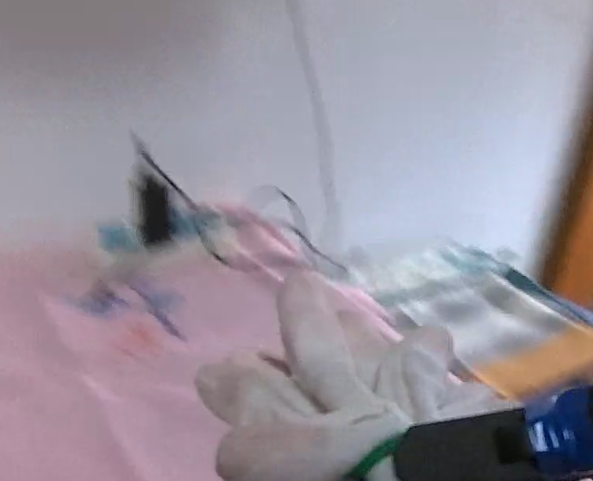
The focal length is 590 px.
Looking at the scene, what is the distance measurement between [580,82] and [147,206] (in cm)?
103.0

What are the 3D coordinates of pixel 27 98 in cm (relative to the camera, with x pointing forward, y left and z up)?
(60.1, 30.9, 16.8)

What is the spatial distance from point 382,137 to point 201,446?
64.4 cm

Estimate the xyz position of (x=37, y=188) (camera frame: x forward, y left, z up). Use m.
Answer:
(0.647, 0.311, 0.072)

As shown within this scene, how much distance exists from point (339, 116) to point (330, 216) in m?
0.16

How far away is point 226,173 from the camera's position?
79.5 centimetres

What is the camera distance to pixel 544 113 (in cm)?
115.8

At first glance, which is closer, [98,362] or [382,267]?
[98,362]

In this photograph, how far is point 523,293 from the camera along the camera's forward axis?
0.83 metres

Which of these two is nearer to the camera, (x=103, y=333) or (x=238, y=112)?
(x=103, y=333)

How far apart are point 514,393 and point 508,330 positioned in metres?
0.14

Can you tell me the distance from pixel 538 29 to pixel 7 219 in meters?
0.97

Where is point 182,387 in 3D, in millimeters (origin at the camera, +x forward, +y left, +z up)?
(466, 97, -117)

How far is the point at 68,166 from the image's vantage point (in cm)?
66.1

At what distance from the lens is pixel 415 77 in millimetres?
915

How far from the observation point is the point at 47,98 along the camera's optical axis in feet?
2.02

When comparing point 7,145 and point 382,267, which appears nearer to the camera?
point 7,145

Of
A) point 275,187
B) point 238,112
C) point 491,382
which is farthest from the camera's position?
point 275,187

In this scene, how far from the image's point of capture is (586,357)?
68.1 cm

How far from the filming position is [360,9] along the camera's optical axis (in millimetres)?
800

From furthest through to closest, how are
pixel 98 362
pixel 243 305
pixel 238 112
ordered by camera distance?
1. pixel 238 112
2. pixel 243 305
3. pixel 98 362

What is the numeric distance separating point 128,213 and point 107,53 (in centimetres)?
20.3

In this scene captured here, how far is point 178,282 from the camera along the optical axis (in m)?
0.62
